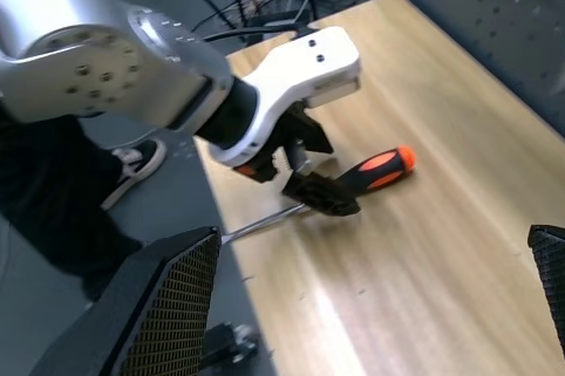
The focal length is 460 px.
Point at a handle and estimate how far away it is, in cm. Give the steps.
Pixel: (385, 169)
Opposite edges: (372, 157), (385, 186)
Apparent size = √((385 - 372)² + (186 - 157)²) = 32 px
Actual size ≈ 2.6 cm
Depth = focal length · actual size / apparent size = 460 · 2.6 / 32 = 37.4 cm
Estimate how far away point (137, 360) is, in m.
0.06
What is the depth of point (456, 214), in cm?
36.9
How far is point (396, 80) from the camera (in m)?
0.48
